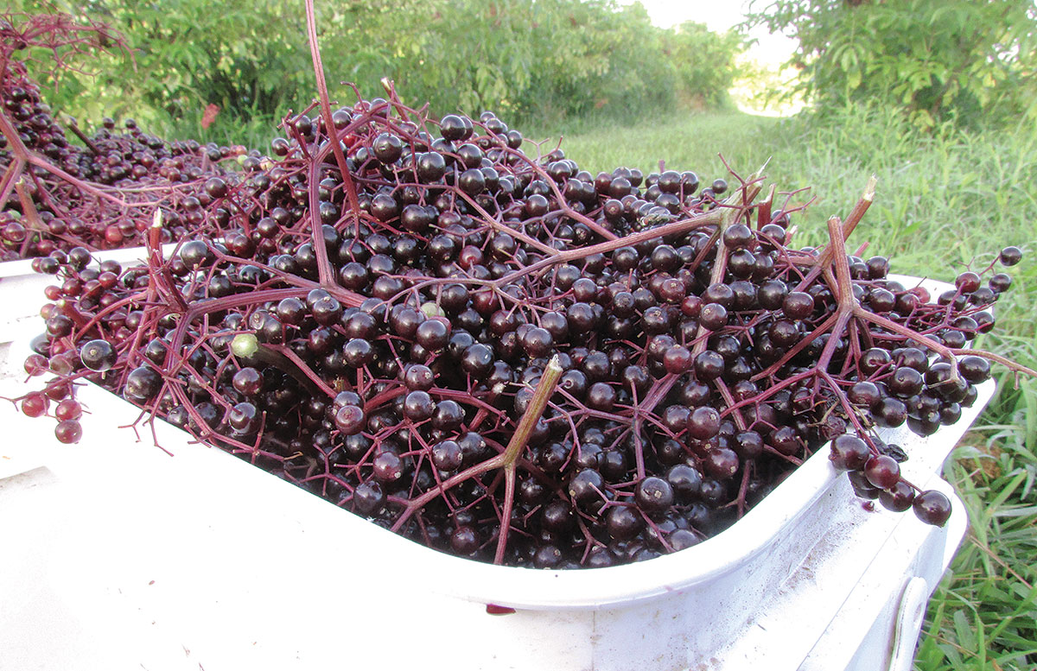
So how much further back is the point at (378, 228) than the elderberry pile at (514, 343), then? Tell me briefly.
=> About 2.7 cm.
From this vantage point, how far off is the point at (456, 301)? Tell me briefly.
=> Depth: 16.2 cm.
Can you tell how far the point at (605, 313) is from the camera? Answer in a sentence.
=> It's about 17.2 cm away.
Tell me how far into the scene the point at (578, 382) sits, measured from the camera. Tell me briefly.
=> Estimated at 15.8 cm.
